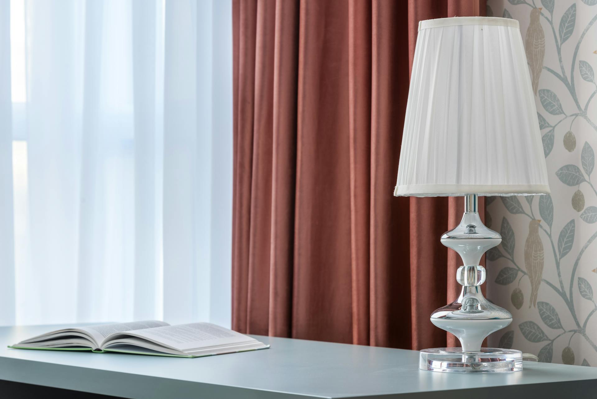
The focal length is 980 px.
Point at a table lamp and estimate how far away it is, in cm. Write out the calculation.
Position in the image: (470, 162)
Edges: (470, 16), (470, 369)
Size in the image = 369 - 16 = 353 px
Physical size ≈ 44.3 cm
Distance from the camera = focal length * physical size / size in the image = 980 * 44.3 / 353 = 123.0 cm
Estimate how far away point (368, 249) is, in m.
1.686
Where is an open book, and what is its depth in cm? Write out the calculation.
Position in the image: (147, 340)
Edges: (11, 345), (268, 345)
Size in the image = 268 - 11 = 257 px
Physical size ≈ 37.6 cm
Distance from the camera = focal length * physical size / size in the image = 980 * 37.6 / 257 = 143.4 cm
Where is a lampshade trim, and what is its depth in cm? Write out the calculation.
Position in the image: (469, 190)
Edges: (394, 190), (549, 190)
Size in the image = 549 - 394 = 155 px
Physical size ≈ 19.0 cm
Distance from the camera = focal length * physical size / size in the image = 980 * 19.0 / 155 = 120.1 cm
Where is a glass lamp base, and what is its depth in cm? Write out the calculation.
Position in the image: (470, 360)
Edges: (419, 360), (521, 361)
Size in the image = sqrt((521 - 419)^2 + (361 - 360)^2) = 102 px
Physical size ≈ 12.7 cm
Distance from the camera = focal length * physical size / size in the image = 980 * 12.7 / 102 = 122.0 cm
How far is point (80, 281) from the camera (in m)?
1.850
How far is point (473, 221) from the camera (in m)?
1.285
